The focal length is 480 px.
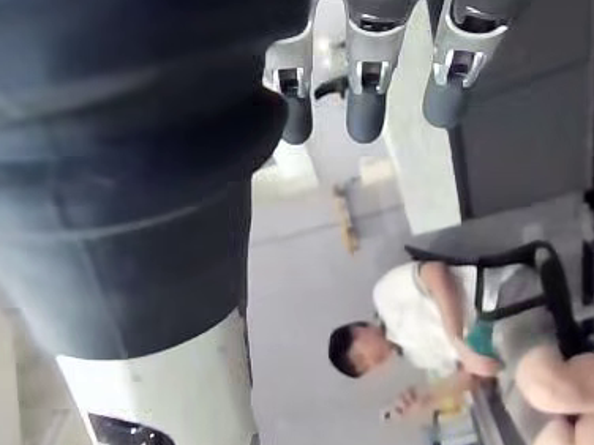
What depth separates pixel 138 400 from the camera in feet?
0.25

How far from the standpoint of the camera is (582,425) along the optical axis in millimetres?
1196

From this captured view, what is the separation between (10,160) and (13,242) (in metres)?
0.01

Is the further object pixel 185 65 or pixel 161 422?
pixel 161 422

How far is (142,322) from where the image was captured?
0.07m

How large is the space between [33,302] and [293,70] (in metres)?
0.08

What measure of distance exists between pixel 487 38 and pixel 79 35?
0.12 m

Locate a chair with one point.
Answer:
[552,283]

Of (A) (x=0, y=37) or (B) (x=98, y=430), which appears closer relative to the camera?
(A) (x=0, y=37)

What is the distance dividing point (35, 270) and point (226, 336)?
0.03 metres

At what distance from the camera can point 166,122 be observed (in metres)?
0.06

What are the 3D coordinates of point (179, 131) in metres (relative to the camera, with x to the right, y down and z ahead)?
(-0.014, -0.010, 0.057)

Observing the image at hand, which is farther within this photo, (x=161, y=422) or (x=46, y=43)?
(x=161, y=422)

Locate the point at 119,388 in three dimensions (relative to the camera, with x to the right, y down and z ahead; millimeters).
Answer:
(-28, 27, 76)

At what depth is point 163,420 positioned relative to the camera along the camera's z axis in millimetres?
78

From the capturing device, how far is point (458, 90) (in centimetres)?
17.2

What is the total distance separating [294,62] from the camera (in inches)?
4.44

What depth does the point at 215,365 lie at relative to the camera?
83 mm
